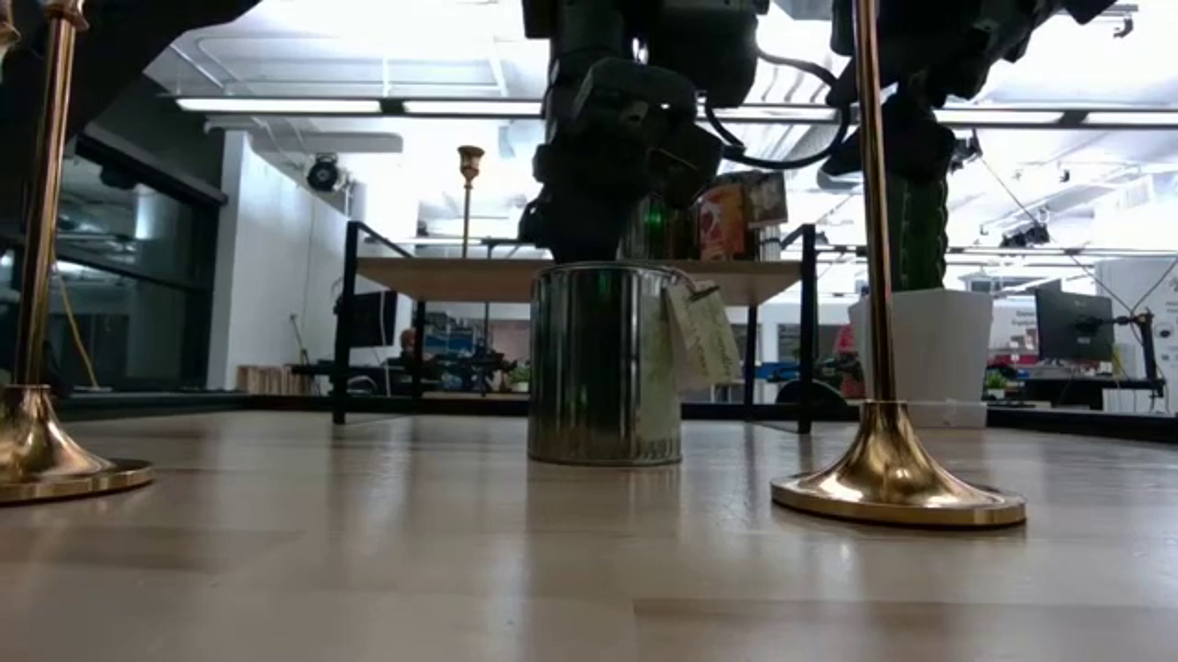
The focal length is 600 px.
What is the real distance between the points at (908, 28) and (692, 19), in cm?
12.3
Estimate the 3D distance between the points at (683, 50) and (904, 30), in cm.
12.5
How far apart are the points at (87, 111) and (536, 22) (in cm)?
30.0
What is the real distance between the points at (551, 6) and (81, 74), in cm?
29.6
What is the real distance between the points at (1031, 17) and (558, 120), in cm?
29.4
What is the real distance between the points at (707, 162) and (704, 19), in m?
0.089
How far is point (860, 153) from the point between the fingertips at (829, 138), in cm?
3.6
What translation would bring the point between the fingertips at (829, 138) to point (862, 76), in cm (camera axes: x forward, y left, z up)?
-2.9, -0.7, 2.6
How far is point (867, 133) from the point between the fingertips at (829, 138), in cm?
5.1
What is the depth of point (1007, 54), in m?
0.388
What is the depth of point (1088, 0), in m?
0.391
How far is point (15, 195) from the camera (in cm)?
39.2
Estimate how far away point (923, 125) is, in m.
0.400
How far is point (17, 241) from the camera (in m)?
0.402
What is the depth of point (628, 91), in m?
0.279
